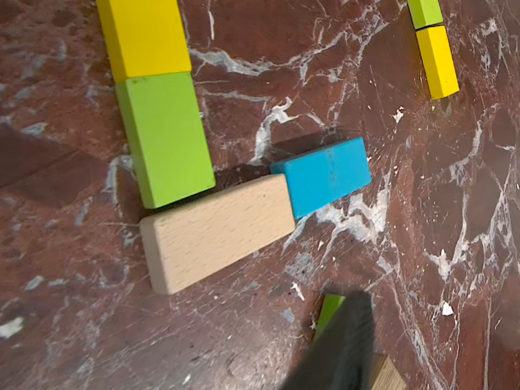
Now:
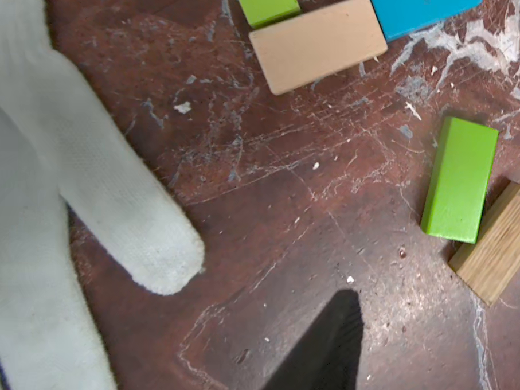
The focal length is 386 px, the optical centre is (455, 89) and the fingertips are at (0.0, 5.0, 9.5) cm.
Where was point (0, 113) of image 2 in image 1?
out of view
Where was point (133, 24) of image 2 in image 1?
out of view
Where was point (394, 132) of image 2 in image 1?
[277, 318]
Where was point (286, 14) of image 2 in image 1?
[200, 193]
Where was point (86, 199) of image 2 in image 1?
out of view
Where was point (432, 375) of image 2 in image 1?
out of view
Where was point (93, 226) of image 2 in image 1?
out of view
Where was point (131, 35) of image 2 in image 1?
out of view
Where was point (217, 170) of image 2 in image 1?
out of view
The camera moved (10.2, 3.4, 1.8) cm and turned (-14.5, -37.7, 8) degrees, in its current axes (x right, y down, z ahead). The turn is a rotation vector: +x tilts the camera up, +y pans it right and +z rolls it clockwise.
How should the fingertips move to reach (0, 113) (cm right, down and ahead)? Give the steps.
Same point in image 1: out of view, so can't triangulate
Estimated depth ≈ 15.3 cm
Right of the camera = (x - centre x) * depth / focal length = (0 - 455) * 15.3 / 386 = -18.0 cm
Down from the camera = (y - centre y) * depth / focal length = (113 - 89) * 15.3 / 386 = 1.0 cm
Offset = (right, down, depth) - fingertips = (-18.0, 1.0, 15.3) - (0.0, 5.0, 9.5) = (-18.0, -4.0, 5.8) cm
Between the fingers? no
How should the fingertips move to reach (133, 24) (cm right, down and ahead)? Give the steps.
Same point in image 1: out of view, so can't triangulate
Estimated depth ≈ 17.7 cm
Right of the camera ≈ -14.8 cm
Down from the camera ≈ -2.8 cm
Offset = (right, down, depth) - fingertips = (-14.8, -2.8, 17.7) - (0.0, 5.0, 9.5) = (-14.8, -7.8, 8.2) cm
Between the fingers? no
